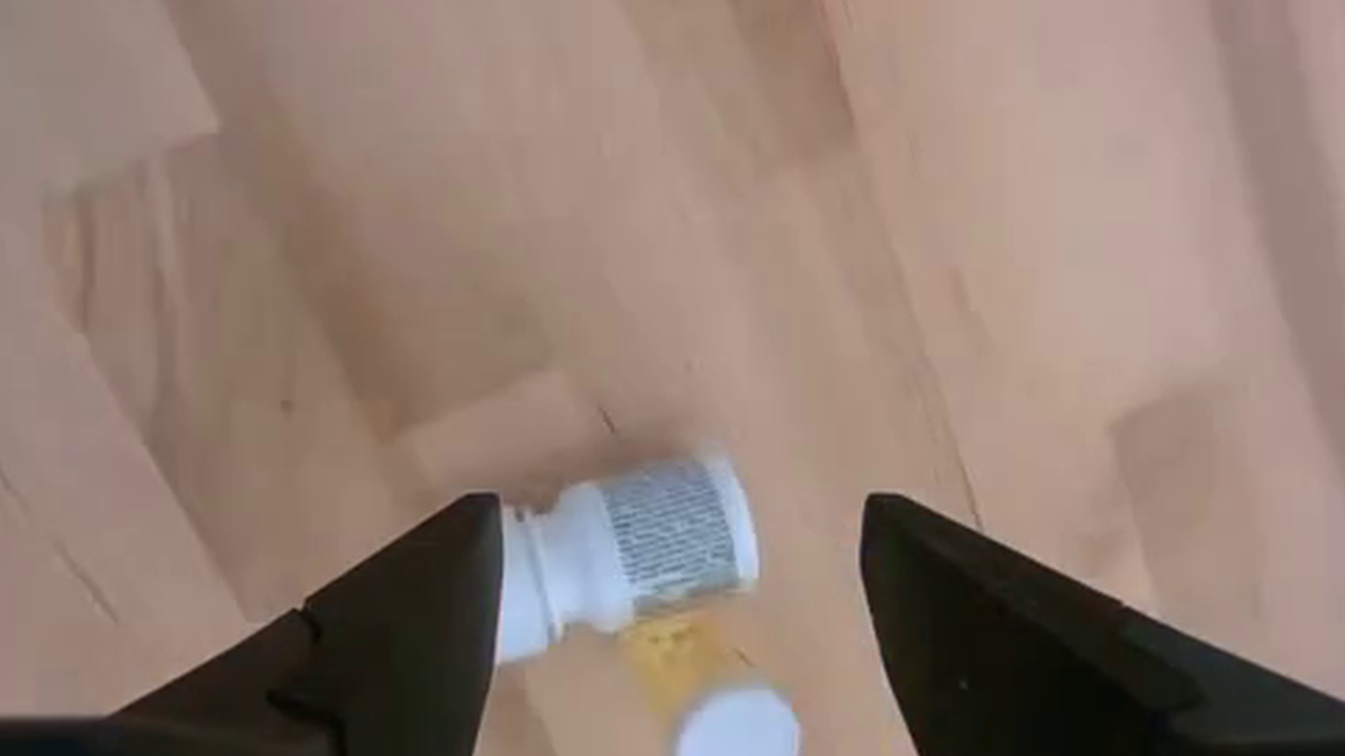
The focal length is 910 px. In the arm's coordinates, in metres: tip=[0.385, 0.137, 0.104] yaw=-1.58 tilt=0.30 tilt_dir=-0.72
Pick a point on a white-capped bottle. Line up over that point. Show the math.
White-capped bottle: at (629, 543)
Spot straight below the gripper: (559, 384)
Gap right in the picture ≈ 0.011 m
Gap up in the picture ≈ -0.031 m
Picture right, in the arm's axes = (cos(yaw), sin(yaw)) = (cos(-1.58), sin(-1.58)) = (-0.009, -1.000)
Picture up, in the arm's axes = (-sin(yaw), cos(yaw)) = (1.000, -0.009)
Move = gap right * picture right + gap up * picture up = 0.011 * (-0.009, -1.000) + (-0.031) * (1.000, -0.009) = (-0.031, -0.011) m
Target = tip + move = (0.385, 0.137) + (-0.031, -0.011) = (0.354, 0.126) m
Length of the move = sqrt((-0.031)^2 + (-0.011)^2) = 0.033 m
Lined up before the move (within 0.02 m)? 0.033 >= 0.02, so no
